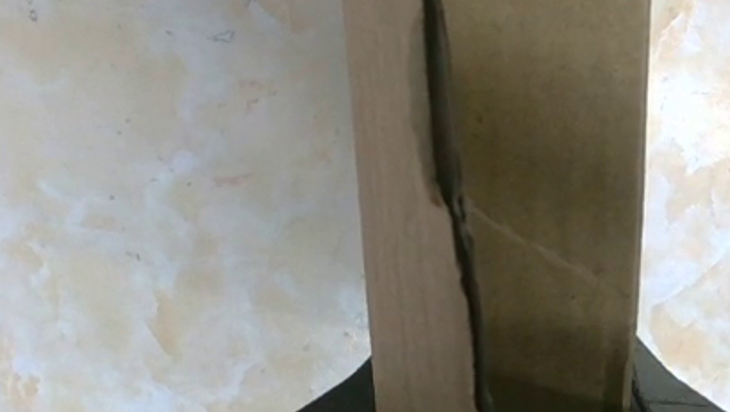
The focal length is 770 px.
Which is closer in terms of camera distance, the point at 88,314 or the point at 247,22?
the point at 247,22

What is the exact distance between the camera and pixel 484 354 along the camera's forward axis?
3.11 inches

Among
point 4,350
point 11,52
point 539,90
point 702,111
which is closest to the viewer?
point 539,90

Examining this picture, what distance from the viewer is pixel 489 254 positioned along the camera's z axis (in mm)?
77

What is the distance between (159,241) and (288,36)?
0.071 metres

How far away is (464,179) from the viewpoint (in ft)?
0.246

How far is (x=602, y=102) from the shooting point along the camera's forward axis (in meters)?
0.075

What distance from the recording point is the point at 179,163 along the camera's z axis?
228 millimetres

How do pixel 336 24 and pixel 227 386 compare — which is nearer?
pixel 336 24

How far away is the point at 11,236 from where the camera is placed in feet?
0.793

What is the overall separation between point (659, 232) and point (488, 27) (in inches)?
6.32

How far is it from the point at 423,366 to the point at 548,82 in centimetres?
3.3

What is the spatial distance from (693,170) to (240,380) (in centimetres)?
14.9

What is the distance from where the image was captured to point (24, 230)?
241 mm

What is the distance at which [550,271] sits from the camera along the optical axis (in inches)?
3.12

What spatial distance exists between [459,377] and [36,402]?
0.212 metres

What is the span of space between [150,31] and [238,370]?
101 millimetres

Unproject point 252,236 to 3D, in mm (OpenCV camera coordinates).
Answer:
(-31, 9, 231)

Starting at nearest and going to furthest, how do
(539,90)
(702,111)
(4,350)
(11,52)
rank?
(539,90)
(702,111)
(11,52)
(4,350)

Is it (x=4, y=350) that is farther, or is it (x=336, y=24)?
(x=4, y=350)

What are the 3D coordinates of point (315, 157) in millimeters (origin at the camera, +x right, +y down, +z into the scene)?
(-13, -13, 222)

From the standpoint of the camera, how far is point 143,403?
0.251 meters

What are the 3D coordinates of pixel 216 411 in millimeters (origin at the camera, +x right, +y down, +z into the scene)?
(-44, 64, 249)
